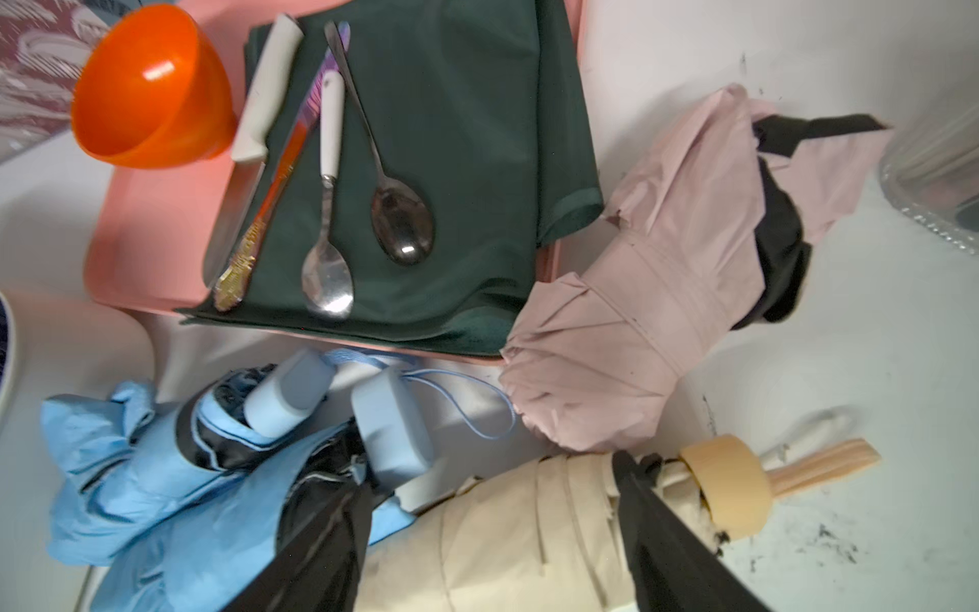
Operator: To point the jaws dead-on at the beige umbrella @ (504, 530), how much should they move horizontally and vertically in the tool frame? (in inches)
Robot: right 0.2 in, then down 1.8 in
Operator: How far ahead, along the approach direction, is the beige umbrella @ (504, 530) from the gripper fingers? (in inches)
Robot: 0.8 in
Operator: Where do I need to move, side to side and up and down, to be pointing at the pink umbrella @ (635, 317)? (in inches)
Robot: right 2.3 in, then up 0.8 in
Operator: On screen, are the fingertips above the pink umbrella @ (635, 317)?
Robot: no
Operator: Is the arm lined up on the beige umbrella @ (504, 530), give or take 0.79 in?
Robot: no
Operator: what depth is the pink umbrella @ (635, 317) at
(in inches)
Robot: 5.5 in
